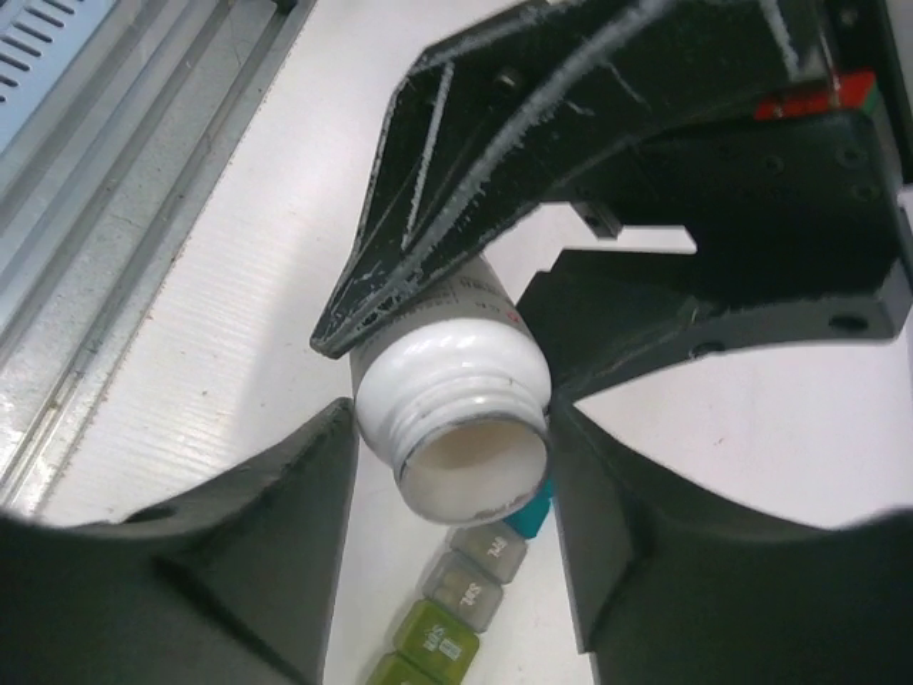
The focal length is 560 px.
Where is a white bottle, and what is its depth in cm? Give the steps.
Position in the image: (451, 381)
Opposite edges: (402, 314), (521, 506)
Span in pixels = sqrt((521 - 402)^2 + (506 - 314)^2) = 226 px
Real span ≈ 5.3 cm
Depth = focal length * real span / span in pixels = 560 * 5.3 / 226 = 13.1 cm
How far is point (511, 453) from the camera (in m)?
0.123
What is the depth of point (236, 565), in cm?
6.8
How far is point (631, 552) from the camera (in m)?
0.080
